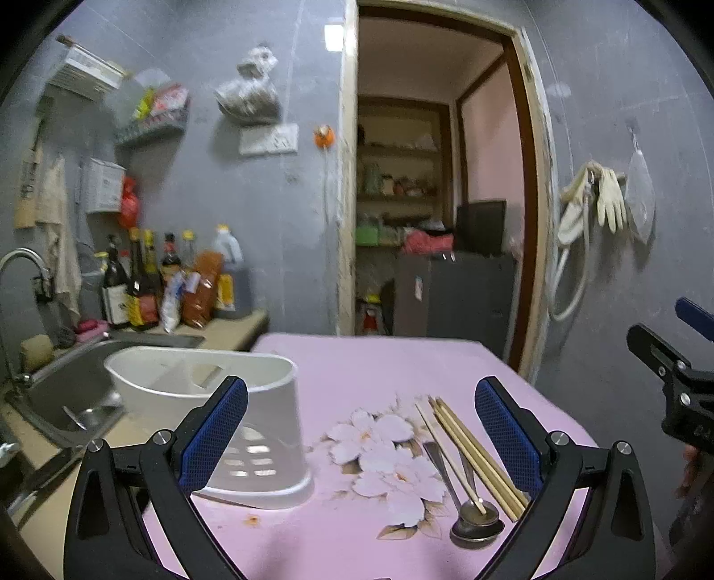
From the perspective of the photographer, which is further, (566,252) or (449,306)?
(449,306)

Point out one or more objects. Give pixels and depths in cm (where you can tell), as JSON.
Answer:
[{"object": "metal spoon", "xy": [473, 524]}, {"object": "white slotted utensil holder", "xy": [270, 424], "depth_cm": 16.7}, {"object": "tap", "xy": [44, 285]}, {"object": "pink tablecloth", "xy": [371, 366], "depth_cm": 45.2}, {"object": "sink", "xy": [76, 393]}]

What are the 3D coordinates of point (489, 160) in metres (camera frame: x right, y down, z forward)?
(0.793, -0.850, 1.364)

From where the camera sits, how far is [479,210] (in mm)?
1358

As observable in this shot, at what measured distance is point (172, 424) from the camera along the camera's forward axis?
15.2cm

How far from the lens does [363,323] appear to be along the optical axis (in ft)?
5.896

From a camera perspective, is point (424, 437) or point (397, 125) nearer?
point (424, 437)

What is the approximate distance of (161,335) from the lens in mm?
541

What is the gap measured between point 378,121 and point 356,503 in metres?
2.327

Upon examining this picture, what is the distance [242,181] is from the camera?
0.684m

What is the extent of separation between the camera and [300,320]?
79.4 centimetres

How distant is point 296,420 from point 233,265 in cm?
57.4

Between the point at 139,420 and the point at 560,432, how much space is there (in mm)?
274

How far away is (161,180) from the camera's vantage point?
655 mm

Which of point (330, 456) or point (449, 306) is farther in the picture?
point (449, 306)

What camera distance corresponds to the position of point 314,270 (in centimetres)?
76.5

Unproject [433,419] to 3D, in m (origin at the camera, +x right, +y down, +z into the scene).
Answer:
(0.095, 0.149, 0.316)

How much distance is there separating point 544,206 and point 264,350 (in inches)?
38.89
